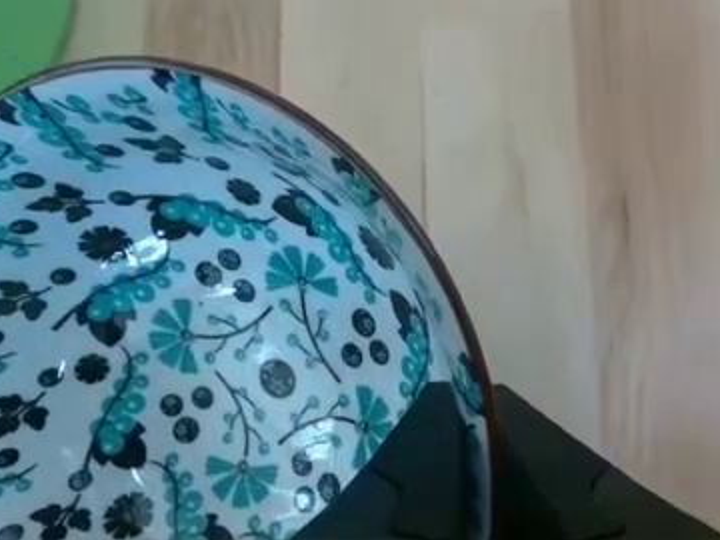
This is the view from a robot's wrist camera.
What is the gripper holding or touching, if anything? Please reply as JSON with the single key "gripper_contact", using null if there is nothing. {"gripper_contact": "rim of a patterned bowl"}
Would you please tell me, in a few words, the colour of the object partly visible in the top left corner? Bright green
Is point 565,49 nearer the camera than the bowl at 333,385, or is it the reverse? the bowl at 333,385
I'd like the distance from the camera to point 213,53. approximately 8.2 inches
What's the distance from my viewpoint to point 445,69? approximately 7.4 inches
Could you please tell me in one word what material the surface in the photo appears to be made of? Wood
